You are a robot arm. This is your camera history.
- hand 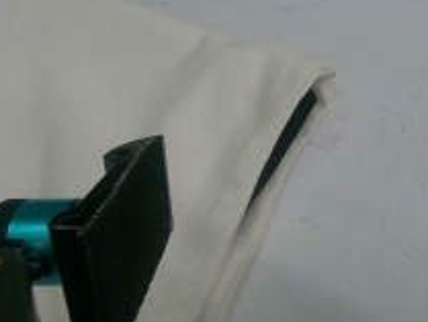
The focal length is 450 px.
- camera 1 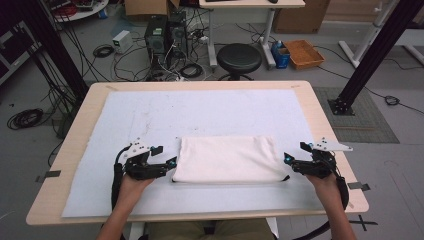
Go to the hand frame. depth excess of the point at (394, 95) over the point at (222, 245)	1.6 inches
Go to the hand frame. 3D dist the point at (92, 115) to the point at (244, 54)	2.9 inches
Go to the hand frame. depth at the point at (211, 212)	6.5 inches
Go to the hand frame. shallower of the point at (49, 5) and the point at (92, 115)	the point at (92, 115)
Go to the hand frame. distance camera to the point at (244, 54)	7.7 inches
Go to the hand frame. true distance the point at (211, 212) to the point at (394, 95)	4.0 inches
